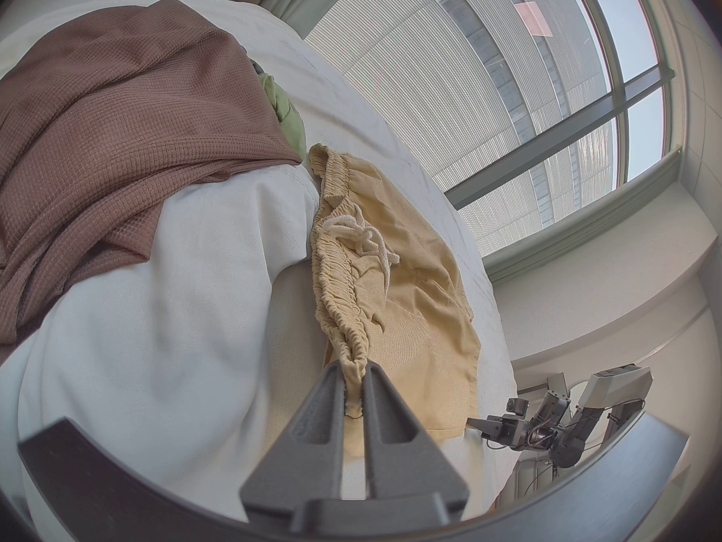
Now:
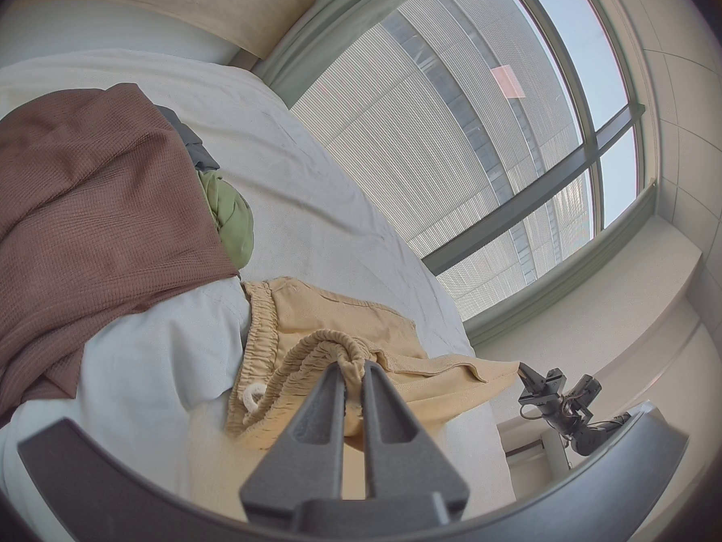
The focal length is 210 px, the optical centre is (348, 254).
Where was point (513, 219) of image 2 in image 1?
[534, 159]
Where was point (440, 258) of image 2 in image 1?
[456, 196]
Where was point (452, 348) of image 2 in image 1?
[474, 276]
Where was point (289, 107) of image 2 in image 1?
[302, 37]
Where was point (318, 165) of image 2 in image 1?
[340, 93]
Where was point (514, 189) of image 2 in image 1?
[537, 130]
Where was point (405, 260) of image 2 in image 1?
[429, 189]
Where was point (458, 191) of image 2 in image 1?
[479, 126]
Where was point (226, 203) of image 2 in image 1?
[282, 101]
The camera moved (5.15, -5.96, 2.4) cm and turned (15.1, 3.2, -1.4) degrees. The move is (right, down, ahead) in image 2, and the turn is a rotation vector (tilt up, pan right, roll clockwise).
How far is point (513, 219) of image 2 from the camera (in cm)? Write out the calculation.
Same point in image 1: (534, 159)
Lens distortion: too large to triangulate
Depth by eye ≈ 116.6 cm
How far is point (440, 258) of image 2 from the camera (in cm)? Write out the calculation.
Same point in image 1: (456, 196)
Lens distortion: too large to triangulate
Depth by eye ≈ 143.3 cm
